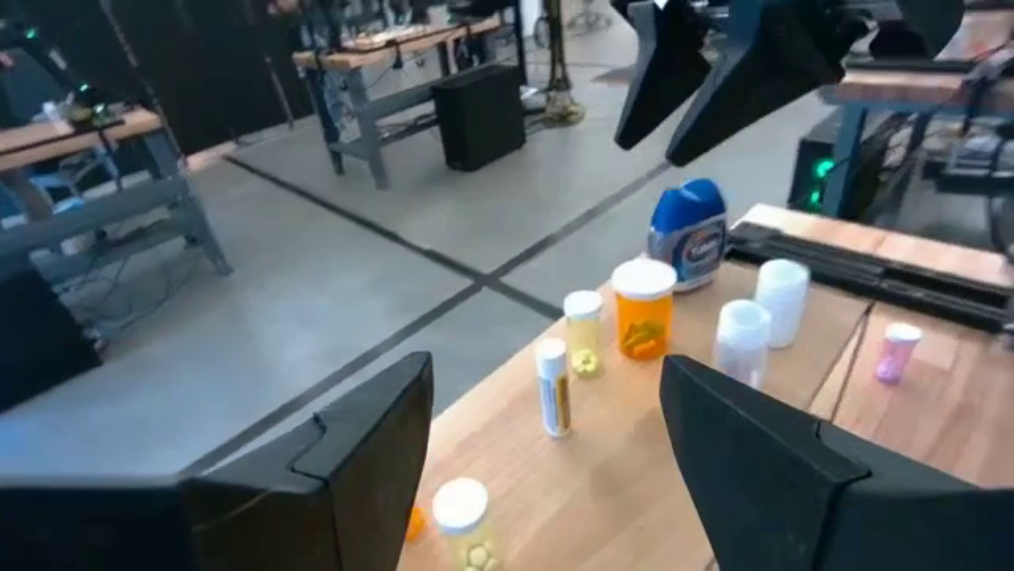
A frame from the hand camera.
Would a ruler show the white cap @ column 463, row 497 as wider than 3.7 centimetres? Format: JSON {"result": false}
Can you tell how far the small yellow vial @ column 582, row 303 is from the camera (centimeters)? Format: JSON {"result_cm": 37}
